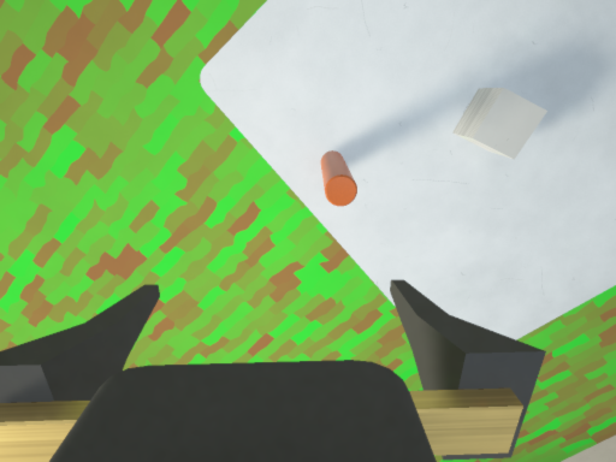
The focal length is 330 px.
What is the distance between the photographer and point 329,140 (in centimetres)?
26.6

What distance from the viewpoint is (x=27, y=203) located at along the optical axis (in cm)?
28.9

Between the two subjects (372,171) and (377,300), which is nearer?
(372,171)

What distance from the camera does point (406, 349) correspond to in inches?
13.70

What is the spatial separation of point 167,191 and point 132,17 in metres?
0.13

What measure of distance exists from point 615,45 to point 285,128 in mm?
246

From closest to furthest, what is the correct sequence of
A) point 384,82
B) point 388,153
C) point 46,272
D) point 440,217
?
point 384,82, point 388,153, point 440,217, point 46,272

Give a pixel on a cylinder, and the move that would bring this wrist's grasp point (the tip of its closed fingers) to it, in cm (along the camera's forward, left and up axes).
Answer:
[337, 179], offset (5.1, -3.0, 5.3)

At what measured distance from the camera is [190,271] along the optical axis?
1.029ft

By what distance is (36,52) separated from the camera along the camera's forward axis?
24.4cm

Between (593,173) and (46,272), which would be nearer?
(593,173)

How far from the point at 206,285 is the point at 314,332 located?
0.389 ft

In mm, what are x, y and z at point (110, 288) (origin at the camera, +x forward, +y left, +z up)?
(322, 192, -55)

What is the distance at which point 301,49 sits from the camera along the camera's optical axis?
24.2cm

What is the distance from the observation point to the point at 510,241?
0.30 metres

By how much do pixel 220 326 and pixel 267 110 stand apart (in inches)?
8.48

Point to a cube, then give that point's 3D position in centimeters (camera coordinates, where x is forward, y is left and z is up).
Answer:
(499, 120), at (22.6, -13.1, 7.5)

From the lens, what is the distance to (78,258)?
309mm

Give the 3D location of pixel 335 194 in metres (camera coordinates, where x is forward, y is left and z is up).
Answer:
(0.193, -0.016, 0.021)
